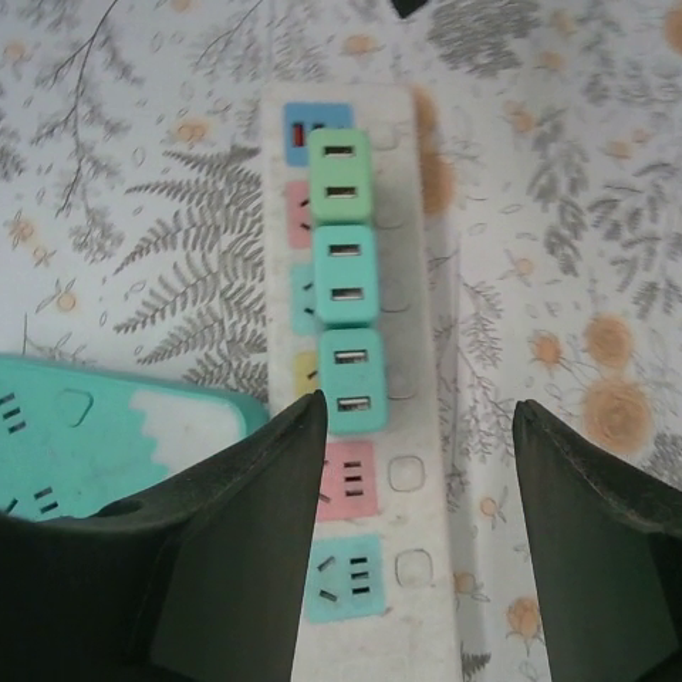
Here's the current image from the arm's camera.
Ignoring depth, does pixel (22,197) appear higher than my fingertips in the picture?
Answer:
yes
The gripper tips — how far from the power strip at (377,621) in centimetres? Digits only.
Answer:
14.1
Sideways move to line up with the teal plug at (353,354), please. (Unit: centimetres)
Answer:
2.7 to the left
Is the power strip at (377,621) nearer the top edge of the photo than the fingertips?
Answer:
no
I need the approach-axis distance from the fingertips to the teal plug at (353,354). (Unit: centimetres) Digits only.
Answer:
5.3
